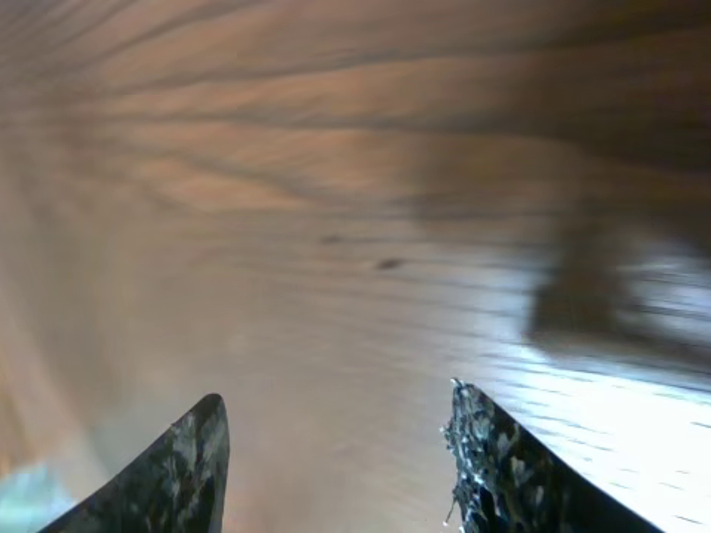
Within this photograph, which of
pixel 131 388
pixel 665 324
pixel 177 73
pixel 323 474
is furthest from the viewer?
pixel 131 388

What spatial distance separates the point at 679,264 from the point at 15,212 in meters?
0.405

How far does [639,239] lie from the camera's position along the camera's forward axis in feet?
0.283

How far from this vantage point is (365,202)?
0.123 m

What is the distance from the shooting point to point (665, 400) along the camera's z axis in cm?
9.3

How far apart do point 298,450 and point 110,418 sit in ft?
0.816

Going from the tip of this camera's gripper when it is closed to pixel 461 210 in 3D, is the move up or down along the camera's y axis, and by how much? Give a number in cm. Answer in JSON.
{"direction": "up", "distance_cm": 4.7}

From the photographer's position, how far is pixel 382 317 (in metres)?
0.133

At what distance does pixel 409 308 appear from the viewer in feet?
0.414

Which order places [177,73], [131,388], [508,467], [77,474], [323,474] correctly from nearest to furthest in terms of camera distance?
[508,467]
[177,73]
[323,474]
[131,388]
[77,474]

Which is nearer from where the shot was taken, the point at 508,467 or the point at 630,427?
the point at 508,467

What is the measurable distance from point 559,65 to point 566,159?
1.6cm

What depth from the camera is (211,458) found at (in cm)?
7.8

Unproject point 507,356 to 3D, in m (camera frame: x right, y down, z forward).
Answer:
(0.035, 0.020, 0.112)

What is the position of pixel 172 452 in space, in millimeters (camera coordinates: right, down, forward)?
(-27, 27, 69)

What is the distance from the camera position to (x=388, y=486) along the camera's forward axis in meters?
0.159

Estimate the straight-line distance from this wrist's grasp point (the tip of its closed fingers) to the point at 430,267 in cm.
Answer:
4.7

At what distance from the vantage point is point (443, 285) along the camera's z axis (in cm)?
11.7

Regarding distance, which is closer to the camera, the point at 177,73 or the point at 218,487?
the point at 218,487

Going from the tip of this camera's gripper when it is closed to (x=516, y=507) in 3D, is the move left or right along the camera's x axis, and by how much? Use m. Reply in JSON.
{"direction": "right", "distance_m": 0.027}

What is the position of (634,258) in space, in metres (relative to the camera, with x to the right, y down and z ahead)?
(0.049, -0.001, 0.088)

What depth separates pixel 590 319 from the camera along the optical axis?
0.318 feet

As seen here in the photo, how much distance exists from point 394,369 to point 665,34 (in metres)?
0.097

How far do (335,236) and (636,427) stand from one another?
0.082 metres

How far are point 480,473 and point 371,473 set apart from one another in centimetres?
9.5

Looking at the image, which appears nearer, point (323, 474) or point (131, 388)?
point (323, 474)

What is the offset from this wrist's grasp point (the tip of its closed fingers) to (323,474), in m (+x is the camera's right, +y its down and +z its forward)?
(-0.006, 0.045, 0.089)
